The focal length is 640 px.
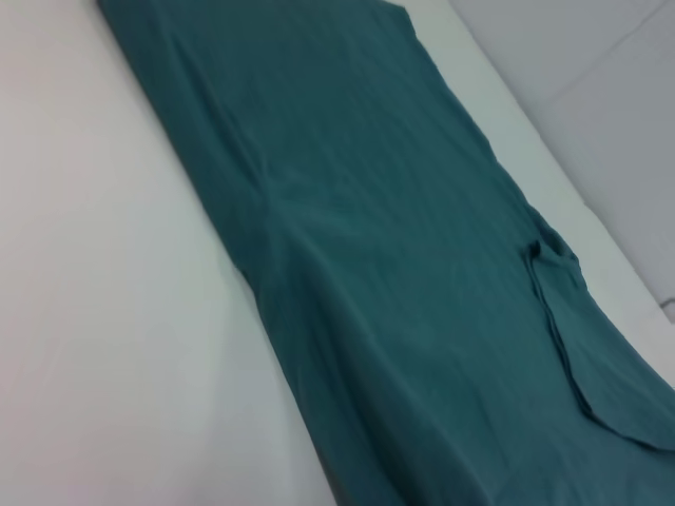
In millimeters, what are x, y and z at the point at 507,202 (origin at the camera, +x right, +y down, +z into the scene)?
(175, -54, 639)

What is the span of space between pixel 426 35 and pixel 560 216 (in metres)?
0.31

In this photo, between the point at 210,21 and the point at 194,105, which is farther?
the point at 210,21

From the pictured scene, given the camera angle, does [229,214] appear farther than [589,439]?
No

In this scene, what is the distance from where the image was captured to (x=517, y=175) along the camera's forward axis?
2.542ft

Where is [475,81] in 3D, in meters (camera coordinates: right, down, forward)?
(0.211, -0.257, 0.945)

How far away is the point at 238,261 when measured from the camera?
1.001ft

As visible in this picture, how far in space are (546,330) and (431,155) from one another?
0.595 ft

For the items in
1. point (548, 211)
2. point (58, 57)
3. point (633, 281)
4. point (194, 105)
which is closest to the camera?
point (58, 57)

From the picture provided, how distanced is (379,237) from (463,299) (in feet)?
0.27

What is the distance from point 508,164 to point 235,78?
0.47m

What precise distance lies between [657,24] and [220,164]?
925mm

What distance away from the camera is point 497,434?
0.36m

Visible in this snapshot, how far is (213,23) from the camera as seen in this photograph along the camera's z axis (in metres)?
0.42

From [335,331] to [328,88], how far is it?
0.844 ft

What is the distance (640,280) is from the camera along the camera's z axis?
93.3 centimetres

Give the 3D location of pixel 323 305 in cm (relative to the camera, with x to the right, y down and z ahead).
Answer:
(-0.4, 2.3, 30.3)

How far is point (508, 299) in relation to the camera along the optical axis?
19.40 inches

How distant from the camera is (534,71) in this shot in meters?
1.12

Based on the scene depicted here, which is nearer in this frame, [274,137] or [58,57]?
[58,57]

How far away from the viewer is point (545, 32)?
1117 millimetres

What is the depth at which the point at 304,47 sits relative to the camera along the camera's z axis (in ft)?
1.67

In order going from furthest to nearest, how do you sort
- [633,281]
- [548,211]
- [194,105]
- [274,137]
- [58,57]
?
1. [633,281]
2. [548,211]
3. [274,137]
4. [194,105]
5. [58,57]
